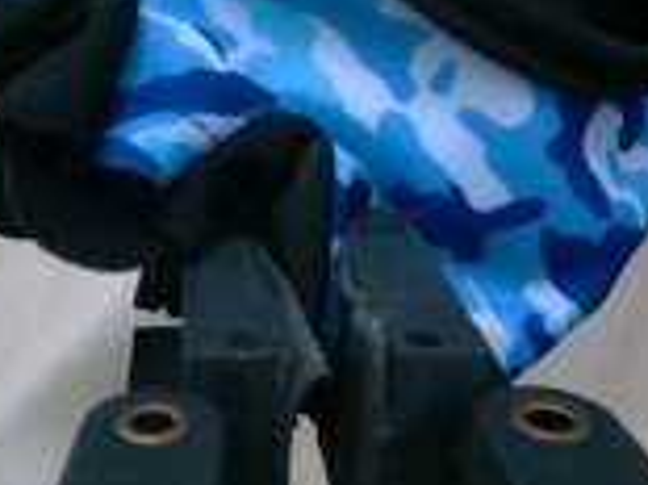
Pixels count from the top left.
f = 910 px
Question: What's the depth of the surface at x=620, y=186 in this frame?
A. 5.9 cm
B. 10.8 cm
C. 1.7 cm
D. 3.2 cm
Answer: B.

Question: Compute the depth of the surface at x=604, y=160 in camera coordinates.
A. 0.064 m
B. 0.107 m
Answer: B.

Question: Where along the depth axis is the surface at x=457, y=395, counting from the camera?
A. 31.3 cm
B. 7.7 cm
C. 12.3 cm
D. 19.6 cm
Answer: B.

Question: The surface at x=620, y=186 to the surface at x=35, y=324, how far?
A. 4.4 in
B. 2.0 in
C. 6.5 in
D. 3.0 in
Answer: A.

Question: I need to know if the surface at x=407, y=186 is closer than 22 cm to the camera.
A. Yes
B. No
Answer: A.

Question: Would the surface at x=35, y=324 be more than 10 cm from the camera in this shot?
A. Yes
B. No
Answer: A.

